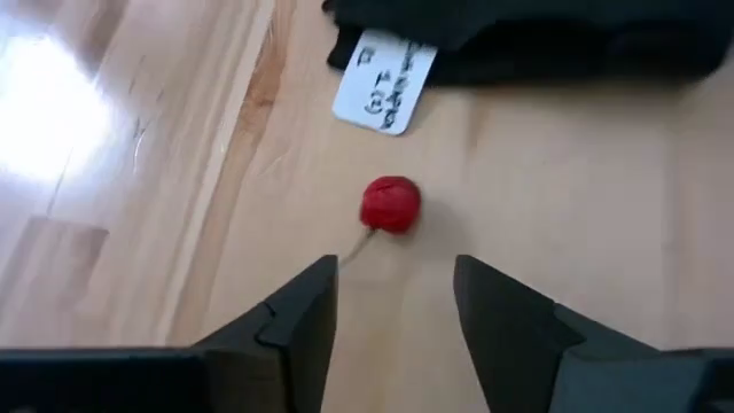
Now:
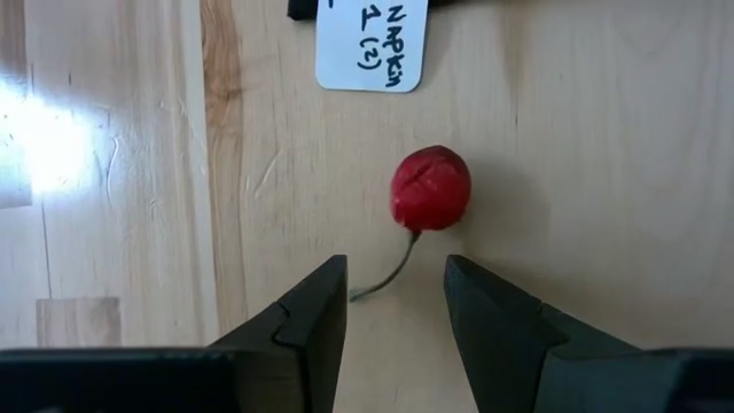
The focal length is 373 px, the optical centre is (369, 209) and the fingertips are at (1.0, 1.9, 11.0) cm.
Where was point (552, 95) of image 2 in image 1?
[492, 164]
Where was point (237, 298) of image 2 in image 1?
[213, 254]
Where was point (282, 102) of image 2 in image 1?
[301, 119]
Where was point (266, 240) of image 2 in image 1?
[255, 213]
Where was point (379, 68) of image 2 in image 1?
[378, 114]
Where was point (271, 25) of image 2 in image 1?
[311, 65]
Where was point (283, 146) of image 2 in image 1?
[292, 149]
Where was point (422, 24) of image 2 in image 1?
[417, 94]
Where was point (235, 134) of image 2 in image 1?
[257, 131]
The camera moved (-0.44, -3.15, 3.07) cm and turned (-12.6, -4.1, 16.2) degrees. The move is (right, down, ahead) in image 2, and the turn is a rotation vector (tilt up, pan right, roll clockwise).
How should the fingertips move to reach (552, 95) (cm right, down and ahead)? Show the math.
Match in image 1: (492, 164)
Lens distortion: small
Corrected for the turn = (492, 164) rotated by (12.6, 4.1, -16.2) degrees = (500, 35)
Disparity in y = 35 − 95 = -60 px
Pixels from centre = 35 − 209 = -174 px
Depth = (focal length × move down − pixels from centre × move ahead) ÷ disparity = (373 × (-3.15) − (-174) × 3.07) ÷ (-60) = (-1174.95 − (-534.18)) ÷ (-60) = -640.77 ÷ (-60) = 10.7 cm
Right of the camera = (x − centre x) × depth ÷ focal length = (552 − 369) × 10.7 ÷ 373 = 5.2 cm
Down from the camera = (y − centre y) × depth ÷ focal length = (95 − 209) × 10.7 ÷ 373 = -3.3 cm
From the fingertips = (right, down, depth) − fingertips = (5.2, -3.3, 10.7) − (1.0, 1.9, 11.0) = (4.2, -5.2, -0.3) cm
Between the fingers? no
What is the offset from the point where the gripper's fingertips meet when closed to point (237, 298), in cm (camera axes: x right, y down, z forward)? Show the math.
Match in image 1: (213, 254)
Lens distortion: small
Corrected for the turn = (213, 254) rotated by (12.6, 4.1, -16.2) degrees = (252, 209)
Disparity in y = 209 − 298 = -89 px
Pixels from centre = 209 − 209 = 0 px
Depth = (focal length × move down − pixels from centre × move ahead) ÷ disparity = (373 × (-3.15) − 0 × 3.07) ÷ (-89) = (-1174.95 − 0) ÷ (-89) = -1174.95 ÷ (-89) = 13.2 cm
Right of the camera = (x − centre x) × depth ÷ focal length = (237 − 369) × 13.2 ÷ 373 = -4.7 cm
Down from the camera = (y − centre y) × depth ÷ focal length = (298 − 209) × 13.2 ÷ 373 = 3.1 cm
From the fingertips = (right, down, depth) − fingertips = (-4.7, 3.1, 13.2) − (1.0, 1.9, 11.0) = (-5.7, 1.2, 2.2) cm
Between the fingers? no
